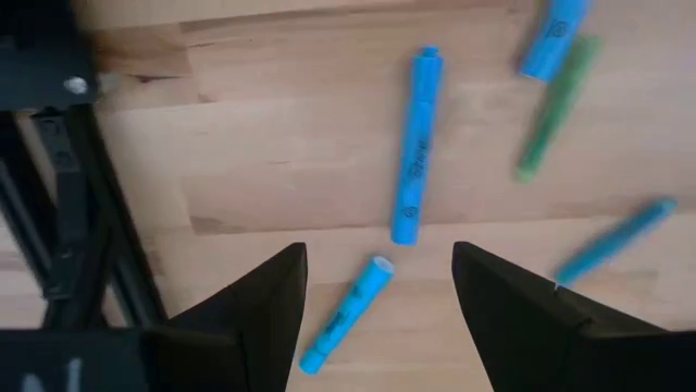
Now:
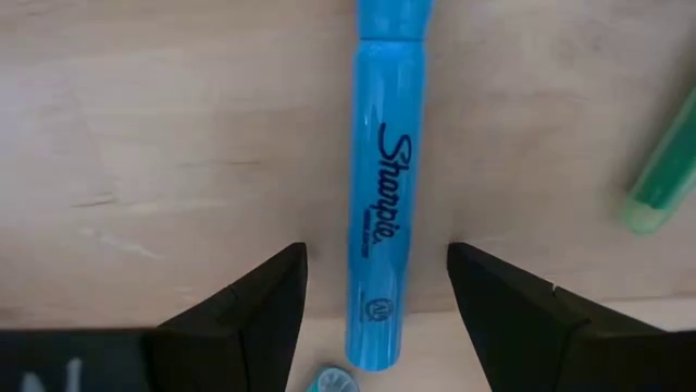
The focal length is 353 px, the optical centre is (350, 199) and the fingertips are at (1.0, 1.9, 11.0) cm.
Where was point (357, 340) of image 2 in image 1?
[397, 228]
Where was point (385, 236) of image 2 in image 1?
[416, 177]
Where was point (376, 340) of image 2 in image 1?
[408, 226]
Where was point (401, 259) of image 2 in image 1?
[420, 190]
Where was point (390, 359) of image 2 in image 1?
[414, 239]
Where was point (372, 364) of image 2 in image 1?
[404, 239]
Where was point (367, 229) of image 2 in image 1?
[406, 175]
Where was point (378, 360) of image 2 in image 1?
[409, 237]
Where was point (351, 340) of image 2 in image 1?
[396, 227]
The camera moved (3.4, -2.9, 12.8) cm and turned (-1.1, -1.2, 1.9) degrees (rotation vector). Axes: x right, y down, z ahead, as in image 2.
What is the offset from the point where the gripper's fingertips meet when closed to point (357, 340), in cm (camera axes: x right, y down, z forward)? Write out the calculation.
In image 1: (397, 228)
Lens distortion: small
Without the rotation = (397, 228) rotated by (1.1, 1.2, -1.9) degrees = (405, 220)
Disparity in y = 220 − 340 = -120 px
Pixels from centre = 220 − 199 = 21 px
Depth = (focal length × move down − pixels from centre × move ahead) / disparity = (353 × (-2.9) − 21 × 12.8) / (-120) = (-1023.7 − 268.8) / (-120) = -1292.5 / (-120) = 10.8 cm
Right of the camera = (x − centre x) × depth / focal length = (357 − 350) × 10.8 / 353 = 0.2 cm
Down from the camera = (y − centre y) × depth / focal length = (340 − 199) × 10.8 / 353 = 4.3 cm
Offset = (right, down, depth) − fingertips = (0.2, 4.3, 10.8) − (1.0, 1.9, 11.0) = (-0.8, 2.4, -0.2) cm
Between the fingers? no
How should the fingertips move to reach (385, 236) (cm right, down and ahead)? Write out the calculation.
In image 1: (416, 177)
Lens distortion: small
Without the rotation = (416, 177) rotated by (1.1, 1.2, -1.9) degrees = (423, 168)
Disparity in y = 168 − 236 = -68 px
Pixels from centre = 168 − 199 = -31 px
Depth = (focal length × move down − pixels from centre × move ahead) / disparity = (353 × (-2.9) − (-31) × 12.8) / (-68) = (-1023.7 − (-396.8)) / (-68) = -626.9 / (-68) = 9.2 cm
Right of the camera = (x − centre x) × depth / focal length = (385 − 350) × 9.2 / 353 = 0.9 cm
Down from the camera = (y − centre y) × depth / focal length = (236 − 199) × 9.2 / 353 = 1.0 cm
Offset = (right, down, depth) − fingertips = (0.9, 1.0, 9.2) − (1.0, 1.9, 11.0) = (-0.1, -0.9, -1.8) cm
Between the fingers? maybe
